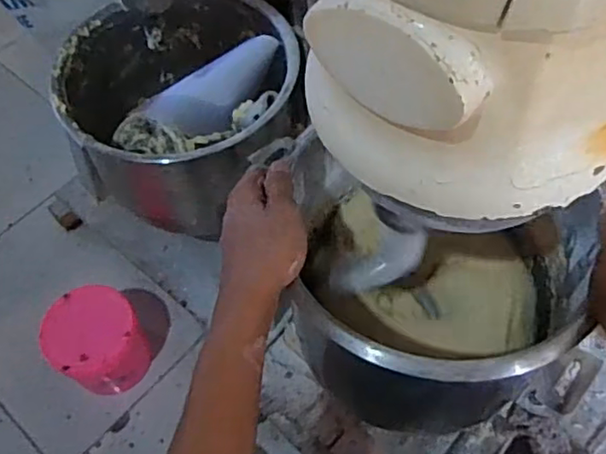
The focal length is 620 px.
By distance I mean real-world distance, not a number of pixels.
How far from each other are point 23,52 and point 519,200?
1147 millimetres

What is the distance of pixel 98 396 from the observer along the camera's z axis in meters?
0.87

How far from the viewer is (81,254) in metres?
1.08

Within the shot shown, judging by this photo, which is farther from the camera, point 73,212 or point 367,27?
point 73,212

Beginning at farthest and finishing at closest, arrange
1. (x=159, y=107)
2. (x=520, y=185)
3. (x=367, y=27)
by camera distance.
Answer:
(x=159, y=107), (x=520, y=185), (x=367, y=27)

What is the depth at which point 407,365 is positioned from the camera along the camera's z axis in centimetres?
42.3

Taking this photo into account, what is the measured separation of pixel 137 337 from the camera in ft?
2.84

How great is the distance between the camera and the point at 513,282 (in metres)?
0.58

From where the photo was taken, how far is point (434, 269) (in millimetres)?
629

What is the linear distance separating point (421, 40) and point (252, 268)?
21.5cm

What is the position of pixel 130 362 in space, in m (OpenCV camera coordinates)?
(-0.240, 0.188, 0.858)

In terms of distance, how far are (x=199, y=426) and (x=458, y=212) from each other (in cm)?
20.8

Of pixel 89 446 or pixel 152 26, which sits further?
pixel 89 446

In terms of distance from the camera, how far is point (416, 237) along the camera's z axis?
488mm

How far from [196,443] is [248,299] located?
9.6 centimetres

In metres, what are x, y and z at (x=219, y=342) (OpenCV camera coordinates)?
(-0.055, 0.076, 0.408)

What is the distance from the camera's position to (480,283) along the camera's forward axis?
1.949 feet

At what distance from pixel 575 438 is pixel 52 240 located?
0.88 m

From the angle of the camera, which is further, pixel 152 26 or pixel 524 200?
pixel 152 26

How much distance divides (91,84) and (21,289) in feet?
1.52

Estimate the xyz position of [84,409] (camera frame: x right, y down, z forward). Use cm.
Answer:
(-31.0, 25.9, 87.8)

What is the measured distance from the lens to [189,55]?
87.5cm

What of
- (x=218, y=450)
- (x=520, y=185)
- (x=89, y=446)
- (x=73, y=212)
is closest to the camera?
(x=520, y=185)
